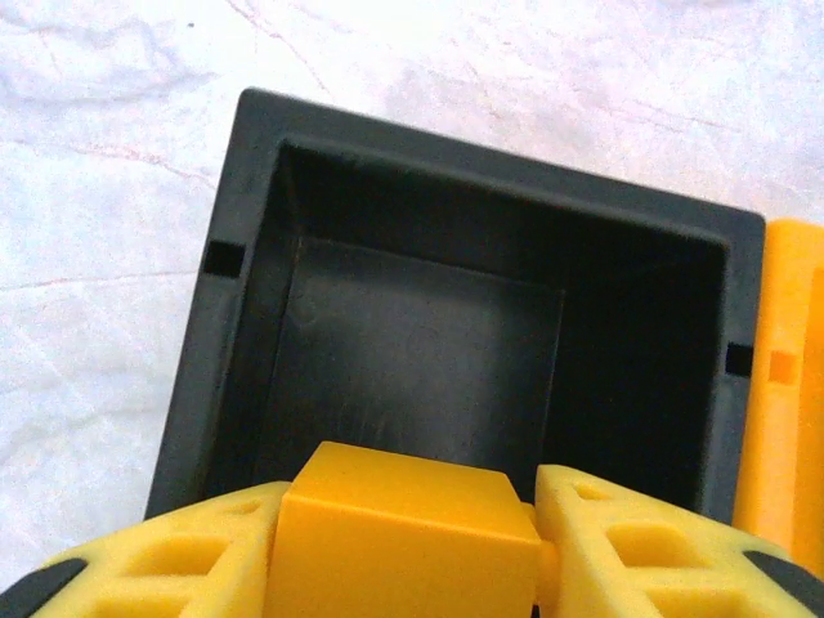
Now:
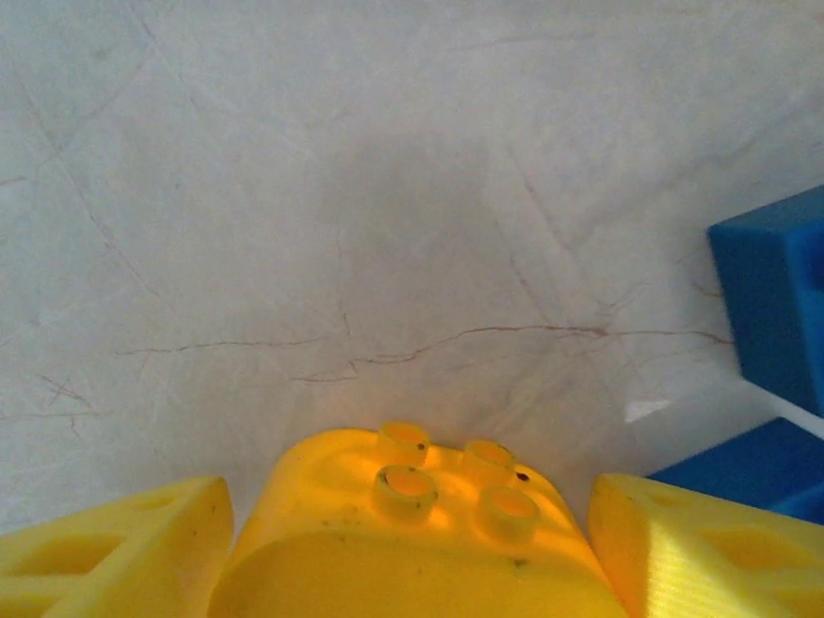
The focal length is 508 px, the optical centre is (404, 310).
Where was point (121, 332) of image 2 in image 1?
out of view
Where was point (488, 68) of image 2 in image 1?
out of view
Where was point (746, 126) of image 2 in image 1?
out of view
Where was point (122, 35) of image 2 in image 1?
out of view
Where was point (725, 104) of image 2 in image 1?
out of view
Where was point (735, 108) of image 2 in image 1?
out of view
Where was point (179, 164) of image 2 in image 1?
out of view
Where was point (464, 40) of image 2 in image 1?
out of view
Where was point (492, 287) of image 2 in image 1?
out of view
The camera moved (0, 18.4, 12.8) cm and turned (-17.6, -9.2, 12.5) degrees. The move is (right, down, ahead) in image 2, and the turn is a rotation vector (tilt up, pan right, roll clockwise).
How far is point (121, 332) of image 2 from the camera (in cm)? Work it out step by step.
Match in image 1: out of view, so can't triangulate
Estimated depth ~ 9.3 cm
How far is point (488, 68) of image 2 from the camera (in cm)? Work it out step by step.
Match in image 1: out of view, so can't triangulate
Estimated depth ~ 8.4 cm
